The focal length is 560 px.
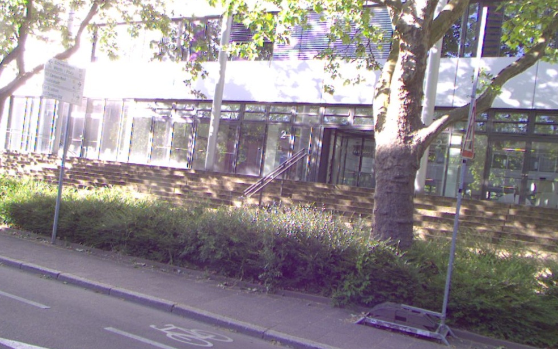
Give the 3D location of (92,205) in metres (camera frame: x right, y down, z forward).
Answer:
(-4.02, 0.63, 11.68)

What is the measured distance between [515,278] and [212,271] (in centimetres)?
468

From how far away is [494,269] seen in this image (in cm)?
861

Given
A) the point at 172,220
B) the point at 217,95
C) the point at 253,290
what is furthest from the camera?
the point at 217,95

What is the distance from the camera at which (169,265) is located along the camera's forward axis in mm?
9821

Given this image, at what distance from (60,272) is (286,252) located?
3566mm

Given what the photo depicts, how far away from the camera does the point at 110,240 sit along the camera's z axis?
34.6ft

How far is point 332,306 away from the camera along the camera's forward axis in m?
8.35

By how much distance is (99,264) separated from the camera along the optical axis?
31.1 feet

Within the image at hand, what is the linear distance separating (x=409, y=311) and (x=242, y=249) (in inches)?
118

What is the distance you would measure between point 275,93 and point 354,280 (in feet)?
53.2

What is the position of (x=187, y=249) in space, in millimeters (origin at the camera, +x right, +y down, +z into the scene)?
(-1599, 1272, 9642)

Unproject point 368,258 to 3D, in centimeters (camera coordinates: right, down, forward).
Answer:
(129, 119, 836)

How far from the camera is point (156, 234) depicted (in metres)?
10.2

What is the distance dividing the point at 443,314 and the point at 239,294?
115 inches

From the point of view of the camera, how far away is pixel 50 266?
8.73 meters

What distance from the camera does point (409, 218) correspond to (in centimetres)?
886

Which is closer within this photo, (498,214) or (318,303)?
(318,303)

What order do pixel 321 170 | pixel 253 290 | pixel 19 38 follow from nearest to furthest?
pixel 253 290
pixel 19 38
pixel 321 170

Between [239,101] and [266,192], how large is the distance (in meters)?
7.73

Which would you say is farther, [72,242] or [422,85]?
[72,242]

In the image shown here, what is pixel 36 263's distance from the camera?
8.88 metres
